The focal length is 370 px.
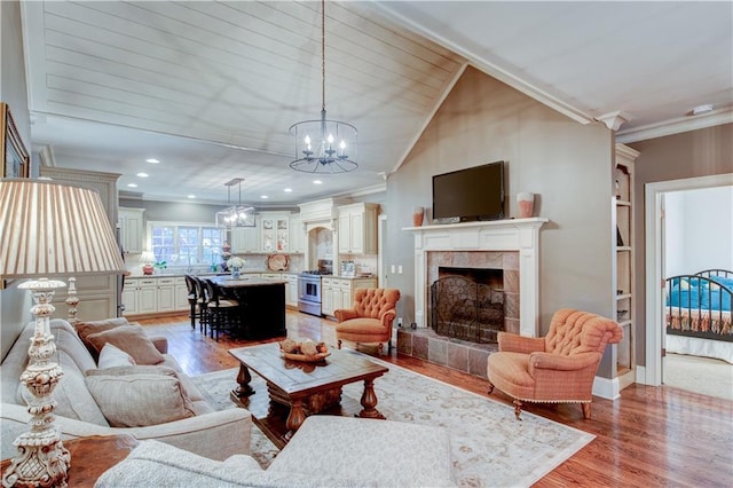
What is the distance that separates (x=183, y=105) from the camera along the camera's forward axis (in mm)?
3787

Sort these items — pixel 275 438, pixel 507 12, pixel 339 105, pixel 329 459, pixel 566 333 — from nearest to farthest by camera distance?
pixel 329 459 → pixel 507 12 → pixel 275 438 → pixel 566 333 → pixel 339 105

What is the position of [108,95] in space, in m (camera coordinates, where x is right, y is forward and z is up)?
(-2.38, 3.42, 1.37)

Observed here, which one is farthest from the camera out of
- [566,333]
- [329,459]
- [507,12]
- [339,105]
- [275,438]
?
[339,105]

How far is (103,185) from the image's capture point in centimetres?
456

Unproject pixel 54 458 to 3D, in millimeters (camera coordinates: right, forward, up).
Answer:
(-813, 966, -559)

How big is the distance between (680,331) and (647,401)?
2.21 meters

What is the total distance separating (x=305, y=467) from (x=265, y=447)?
113 centimetres

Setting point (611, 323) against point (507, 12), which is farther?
point (611, 323)

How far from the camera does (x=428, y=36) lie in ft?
8.46

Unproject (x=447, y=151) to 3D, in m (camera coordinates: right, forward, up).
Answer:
(1.09, 5.02, 1.25)

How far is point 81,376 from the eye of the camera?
184 centimetres

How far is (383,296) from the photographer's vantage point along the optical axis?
535cm

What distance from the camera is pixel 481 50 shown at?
266cm

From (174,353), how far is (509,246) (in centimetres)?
471

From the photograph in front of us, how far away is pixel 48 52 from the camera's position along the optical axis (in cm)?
291

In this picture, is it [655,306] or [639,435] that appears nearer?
[639,435]

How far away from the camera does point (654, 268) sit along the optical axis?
3.96 meters

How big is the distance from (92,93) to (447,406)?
4.27 metres

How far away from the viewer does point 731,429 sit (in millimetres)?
2945

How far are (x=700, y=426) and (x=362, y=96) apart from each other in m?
4.36

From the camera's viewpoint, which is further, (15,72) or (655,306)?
(655,306)

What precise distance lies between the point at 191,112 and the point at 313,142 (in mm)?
1665
